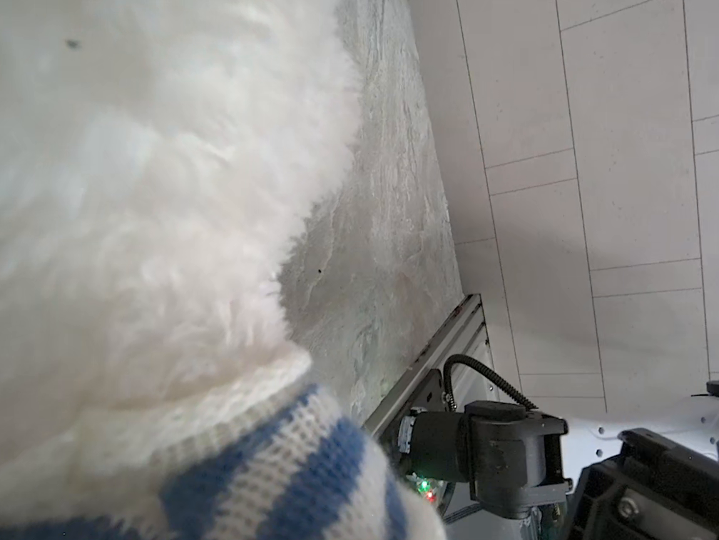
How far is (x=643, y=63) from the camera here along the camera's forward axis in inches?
22.55

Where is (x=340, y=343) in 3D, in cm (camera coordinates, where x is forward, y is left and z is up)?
(41.6, 1.6, -6.1)

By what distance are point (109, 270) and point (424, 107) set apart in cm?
60.7

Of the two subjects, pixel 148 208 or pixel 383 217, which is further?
pixel 383 217

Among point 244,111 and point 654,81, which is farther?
point 654,81

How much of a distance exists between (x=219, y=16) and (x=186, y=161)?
0.064 ft

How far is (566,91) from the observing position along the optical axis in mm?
619

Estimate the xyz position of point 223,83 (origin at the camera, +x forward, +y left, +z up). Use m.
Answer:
(0.073, 0.020, 0.026)

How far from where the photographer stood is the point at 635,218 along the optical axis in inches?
24.44

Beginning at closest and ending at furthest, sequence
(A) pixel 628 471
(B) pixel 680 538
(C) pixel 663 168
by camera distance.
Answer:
(B) pixel 680 538 < (A) pixel 628 471 < (C) pixel 663 168

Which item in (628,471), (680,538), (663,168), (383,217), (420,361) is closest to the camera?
(680,538)

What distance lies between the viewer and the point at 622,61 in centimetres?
58.2

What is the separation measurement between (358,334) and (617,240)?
0.413 meters

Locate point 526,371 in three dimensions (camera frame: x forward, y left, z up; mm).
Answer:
(752, -267, -154)

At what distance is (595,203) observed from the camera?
63.8 cm

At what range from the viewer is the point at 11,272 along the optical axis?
2.65 inches

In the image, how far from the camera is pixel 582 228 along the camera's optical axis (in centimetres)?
65.5

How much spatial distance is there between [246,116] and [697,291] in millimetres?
709

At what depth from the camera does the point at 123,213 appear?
7.1 centimetres

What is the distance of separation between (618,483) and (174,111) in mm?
174

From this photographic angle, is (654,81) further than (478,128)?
No

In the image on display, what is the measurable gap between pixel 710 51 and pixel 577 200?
20.8 cm

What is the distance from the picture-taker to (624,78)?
58.5cm
